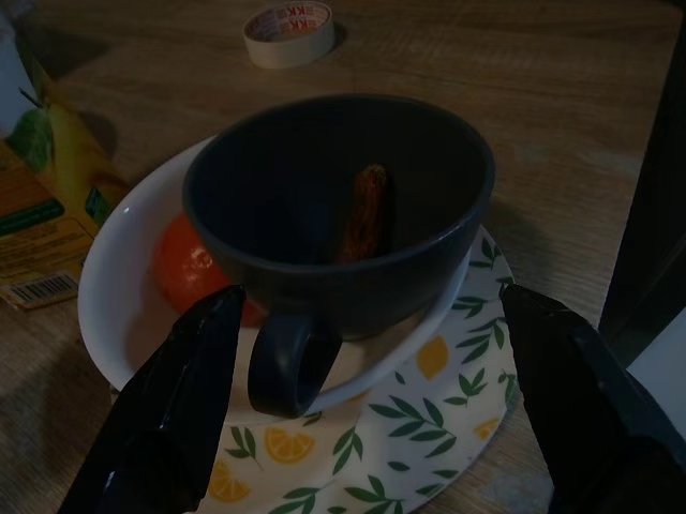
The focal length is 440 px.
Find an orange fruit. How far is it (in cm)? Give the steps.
Location: (286, 449)
Edge pixels: (265, 442), (309, 452)
Apparent size = sqrt((309 - 265)^2 + (452 - 442)^2) = 45 px
True size: about 1.7 cm
Depth = focal length * true size / apparent size = 440 * 1.7 / 45 = 16.6 cm
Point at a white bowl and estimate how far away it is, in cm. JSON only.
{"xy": [127, 318], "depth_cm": 16.8}
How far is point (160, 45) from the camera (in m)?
0.434
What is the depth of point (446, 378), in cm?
16.8
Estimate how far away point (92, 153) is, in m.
0.218
